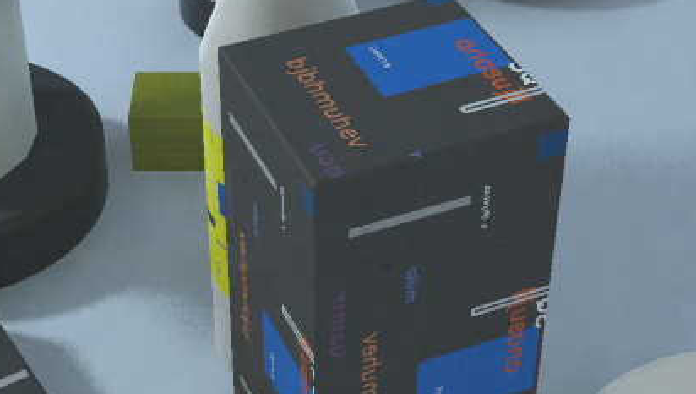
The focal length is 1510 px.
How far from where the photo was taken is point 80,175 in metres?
0.633

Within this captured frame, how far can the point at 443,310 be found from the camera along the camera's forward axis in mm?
429

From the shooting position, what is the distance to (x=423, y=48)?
42.8cm

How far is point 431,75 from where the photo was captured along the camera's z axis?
1.370 ft

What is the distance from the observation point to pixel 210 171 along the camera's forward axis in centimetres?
53.8

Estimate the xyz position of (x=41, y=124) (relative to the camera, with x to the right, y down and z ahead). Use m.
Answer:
(-0.135, -0.032, 0.658)

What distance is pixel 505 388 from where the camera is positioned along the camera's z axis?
1.517ft

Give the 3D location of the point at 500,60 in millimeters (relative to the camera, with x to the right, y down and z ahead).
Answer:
(42, -38, 424)

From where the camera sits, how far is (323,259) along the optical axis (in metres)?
0.397

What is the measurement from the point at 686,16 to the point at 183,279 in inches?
12.64

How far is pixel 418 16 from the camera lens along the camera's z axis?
44.1cm

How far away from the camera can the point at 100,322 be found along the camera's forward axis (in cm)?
61.3

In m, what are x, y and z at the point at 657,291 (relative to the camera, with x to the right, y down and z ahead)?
(0.127, 0.039, 0.633)
